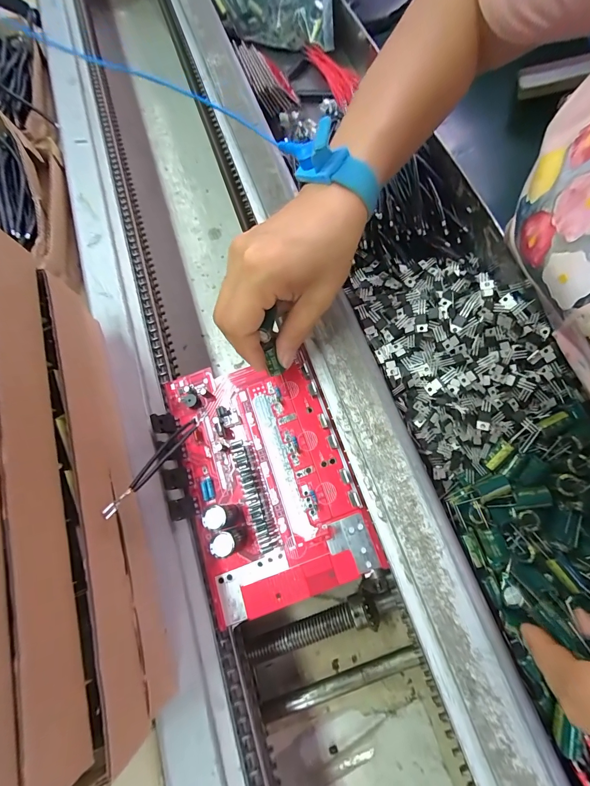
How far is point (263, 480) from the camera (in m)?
0.246
